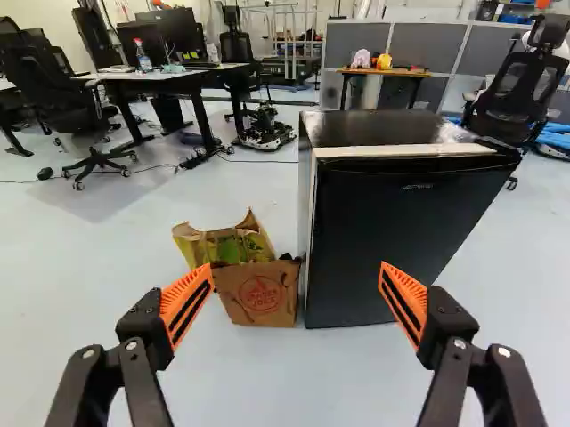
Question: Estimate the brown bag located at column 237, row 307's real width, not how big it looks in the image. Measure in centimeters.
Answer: 32.1 cm.

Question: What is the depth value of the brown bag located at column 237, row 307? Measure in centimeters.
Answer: 89.6 cm.

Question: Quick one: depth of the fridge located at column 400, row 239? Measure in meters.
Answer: 0.595 m.

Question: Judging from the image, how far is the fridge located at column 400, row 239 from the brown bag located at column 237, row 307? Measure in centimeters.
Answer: 68.9 cm.

